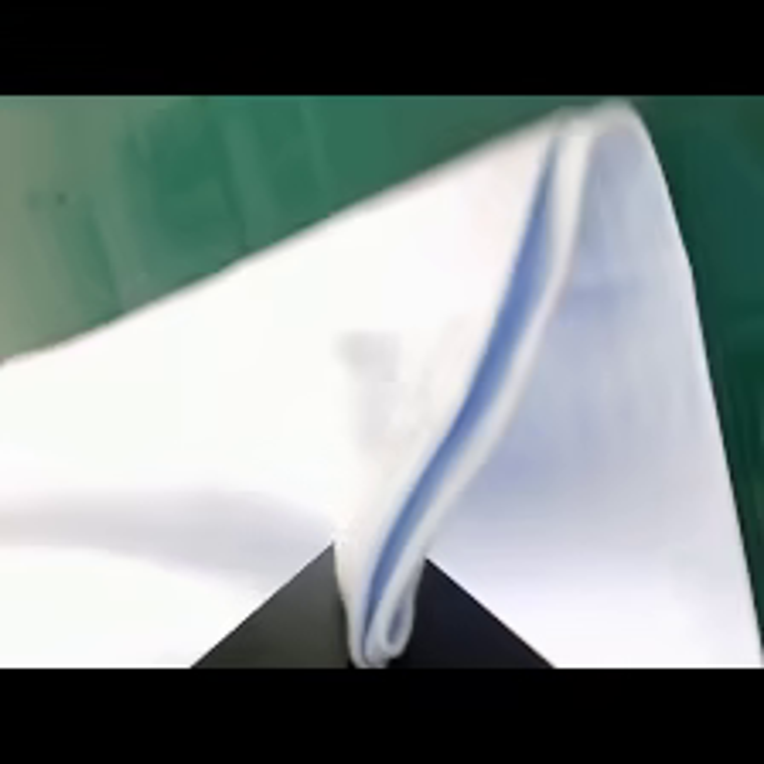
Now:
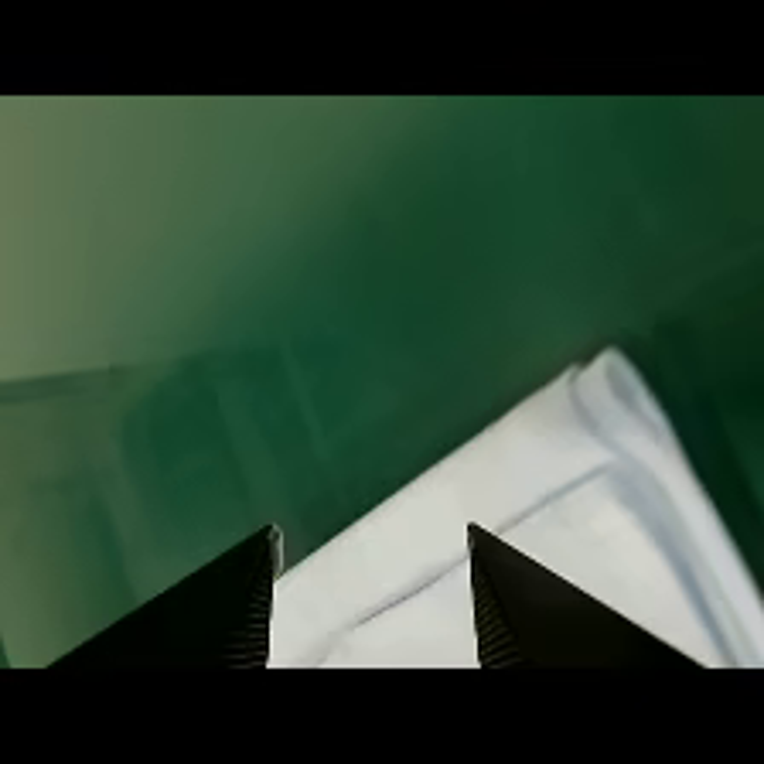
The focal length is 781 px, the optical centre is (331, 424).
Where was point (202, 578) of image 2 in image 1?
on the gripper
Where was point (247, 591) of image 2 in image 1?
on the gripper
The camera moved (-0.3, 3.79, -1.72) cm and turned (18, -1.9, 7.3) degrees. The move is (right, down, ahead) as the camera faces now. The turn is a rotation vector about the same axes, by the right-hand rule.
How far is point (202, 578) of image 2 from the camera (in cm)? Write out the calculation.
In image 1: it moves with the camera, so can't triangulate
Estimated depth ≈ 16.5 cm
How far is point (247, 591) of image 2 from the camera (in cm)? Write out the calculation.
In image 1: it moves with the camera, so can't triangulate
Estimated depth ≈ 16.7 cm
